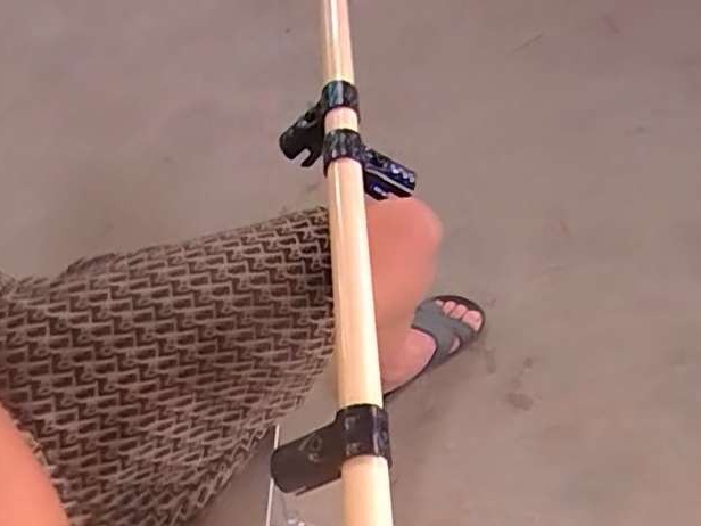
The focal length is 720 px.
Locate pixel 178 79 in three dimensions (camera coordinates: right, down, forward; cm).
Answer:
(-41.6, -44.3, 172.8)

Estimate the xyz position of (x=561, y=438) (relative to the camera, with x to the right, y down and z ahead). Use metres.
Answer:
(0.285, 0.237, 0.964)

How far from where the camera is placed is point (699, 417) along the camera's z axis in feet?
3.433

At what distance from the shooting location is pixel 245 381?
1.708ft

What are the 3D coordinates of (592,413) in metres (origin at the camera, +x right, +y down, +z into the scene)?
(0.359, 0.224, 1.061)

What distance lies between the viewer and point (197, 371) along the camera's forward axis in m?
0.498

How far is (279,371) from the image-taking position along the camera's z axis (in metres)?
0.524

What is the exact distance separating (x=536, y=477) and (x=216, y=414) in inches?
22.41

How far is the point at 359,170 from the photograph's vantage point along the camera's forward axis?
55.3 centimetres

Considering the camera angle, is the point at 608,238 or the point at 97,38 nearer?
the point at 608,238

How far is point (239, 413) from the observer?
0.538 metres

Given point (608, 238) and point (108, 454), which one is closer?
point (108, 454)

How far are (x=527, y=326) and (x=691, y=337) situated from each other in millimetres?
248

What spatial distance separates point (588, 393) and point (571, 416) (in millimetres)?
47

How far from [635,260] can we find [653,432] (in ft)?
0.909

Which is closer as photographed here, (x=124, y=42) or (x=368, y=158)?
(x=368, y=158)

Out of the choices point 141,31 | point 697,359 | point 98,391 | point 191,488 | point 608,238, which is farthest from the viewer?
point 141,31

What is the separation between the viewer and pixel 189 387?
50.0cm

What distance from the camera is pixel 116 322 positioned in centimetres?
47.7

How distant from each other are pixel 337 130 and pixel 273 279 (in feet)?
0.453

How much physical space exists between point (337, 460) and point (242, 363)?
0.380 feet

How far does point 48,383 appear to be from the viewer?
463mm

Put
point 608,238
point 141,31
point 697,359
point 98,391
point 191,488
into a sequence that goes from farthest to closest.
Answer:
point 141,31 > point 608,238 > point 697,359 > point 191,488 > point 98,391
